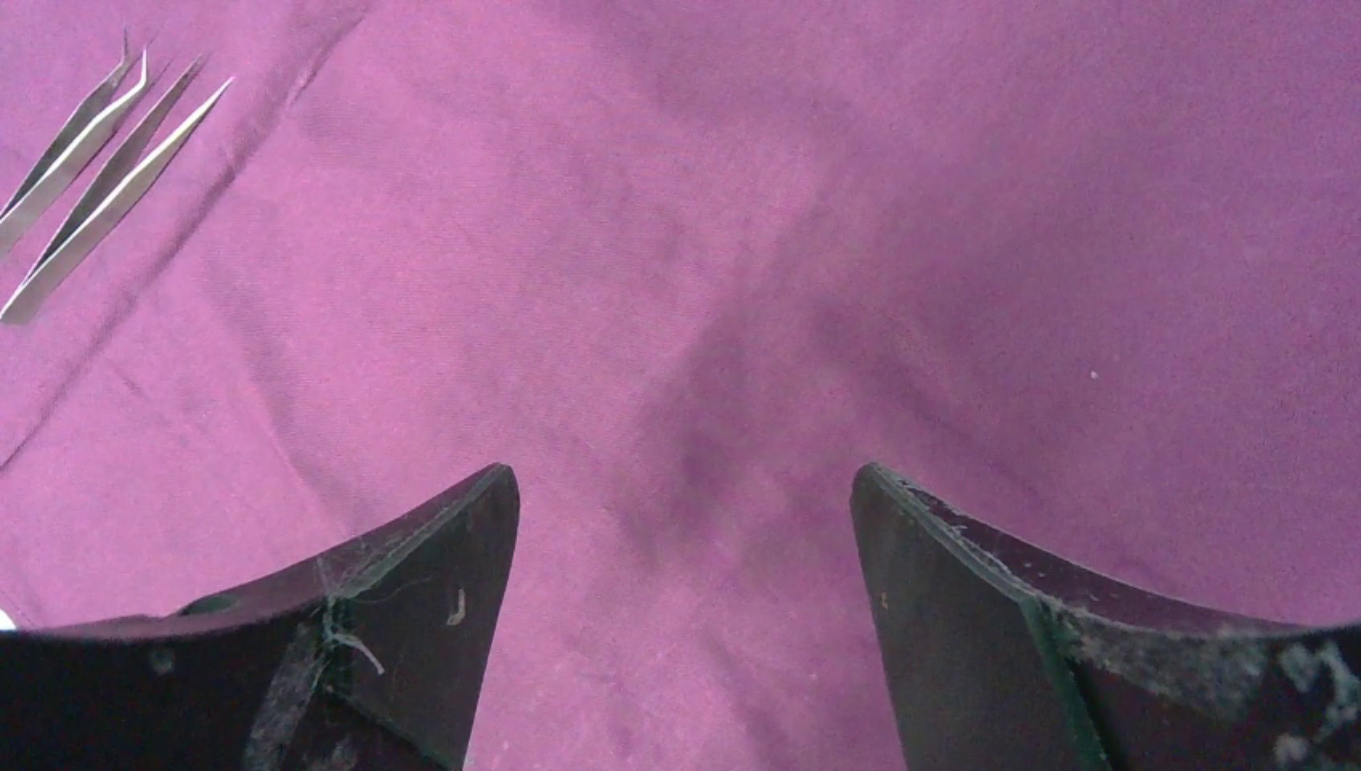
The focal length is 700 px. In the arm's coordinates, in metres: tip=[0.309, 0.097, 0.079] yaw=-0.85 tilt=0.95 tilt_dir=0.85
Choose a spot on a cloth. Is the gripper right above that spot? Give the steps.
Cloth: pixel (678, 252)
Going straight down, the gripper lands at: (727, 464)
Gap right in the image ≈ -0.015 m
Gap up in the image ≈ 0.069 m
Image right, in the arm's axes = (cos(yaw), sin(yaw)) = (cos(-0.85), sin(-0.85)) = (0.660, -0.751)
Image up, in the arm's axes = (-sin(yaw), cos(yaw)) = (0.751, 0.660)
Move = gap right × image right + gap up × image up = -0.015 × (0.660, -0.751) + 0.069 × (0.751, 0.660) = (0.042, 0.057) m
Goal = tip + move = (0.309, 0.097) + (0.042, 0.057) = (0.351, 0.154) m
Distance to move = √(0.042² + 0.057²) = 0.071 m
Lined up (within 0.02 m)? 0.071 ≥ 0.02, so no
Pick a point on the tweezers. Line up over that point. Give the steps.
Tweezers: pixel (129, 175)
Going straight down, the gripper lands at: (727, 464)
Gap right in the image ≈ -0.232 m
Gap up in the image ≈ 0.110 m
Image right, in the arm's axes = (cos(yaw), sin(yaw)) = (cos(-0.85), sin(-0.85)) = (0.660, -0.751)
Image up, in the arm's axes = (-sin(yaw), cos(yaw)) = (0.751, 0.660)
Move = gap right × image right + gap up × image up = -0.232 × (0.660, -0.751) + 0.110 × (0.751, 0.660) = (-0.071, 0.247) m
Goal = tip + move = (0.309, 0.097) + (-0.071, 0.247) = (0.238, 0.344) m
Distance to move = √((-0.071)² + 0.247²) = 0.257 m
Lined up before the move (within 0.02 m)? 0.257 ≥ 0.02, so no
